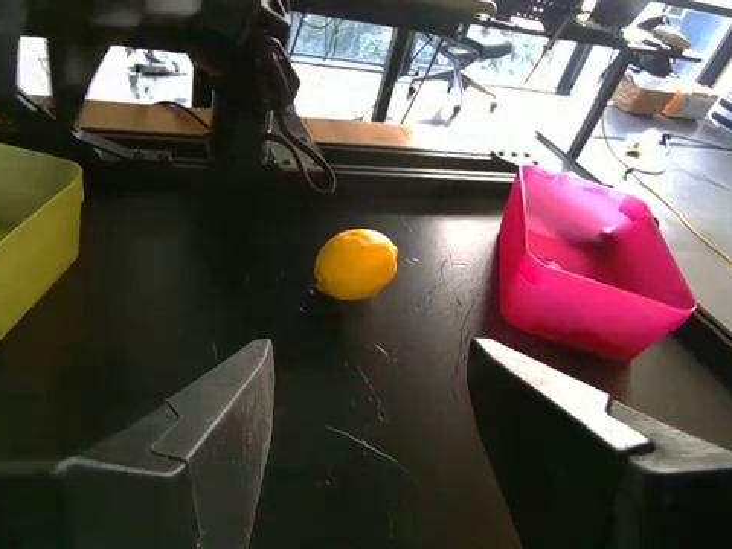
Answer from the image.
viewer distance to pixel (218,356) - 30.8 centimetres
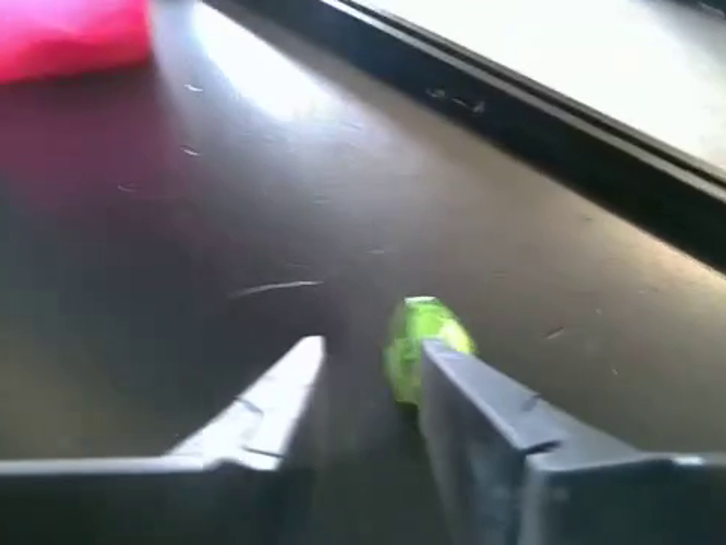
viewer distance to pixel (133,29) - 25.2 centimetres
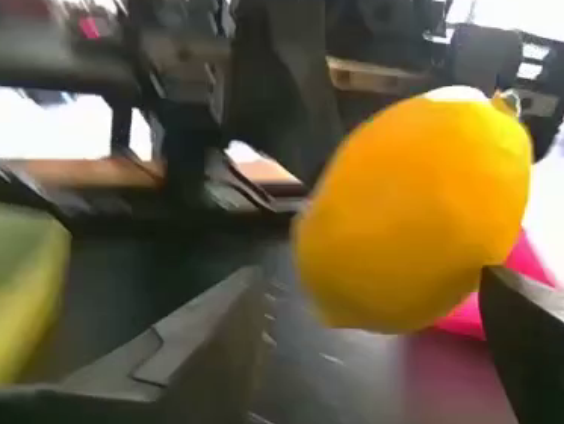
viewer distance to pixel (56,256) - 38.0 centimetres
